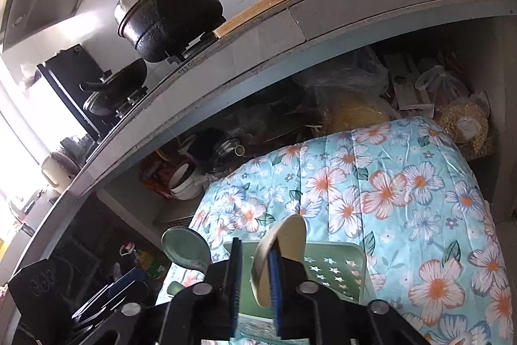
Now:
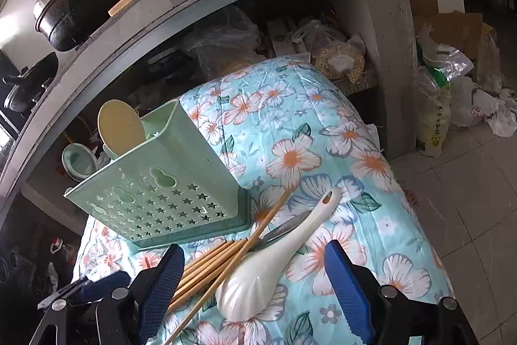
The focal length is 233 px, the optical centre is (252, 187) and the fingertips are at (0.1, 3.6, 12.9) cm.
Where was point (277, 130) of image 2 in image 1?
[427, 244]
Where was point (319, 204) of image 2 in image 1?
out of view
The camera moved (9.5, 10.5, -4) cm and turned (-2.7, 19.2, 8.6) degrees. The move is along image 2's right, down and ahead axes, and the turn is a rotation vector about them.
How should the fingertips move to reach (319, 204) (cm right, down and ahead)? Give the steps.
Same point in image 1: out of view, so can't triangulate
Depth ~ 22.8 cm
Right of the camera ~ 6.8 cm
Down from the camera ~ 1.7 cm
From the fingertips = (right, down, depth) - fingertips = (6.8, 1.7, 22.8) - (0.1, 3.6, 12.9) = (6.7, -1.9, 9.9) cm
Between the fingers? no
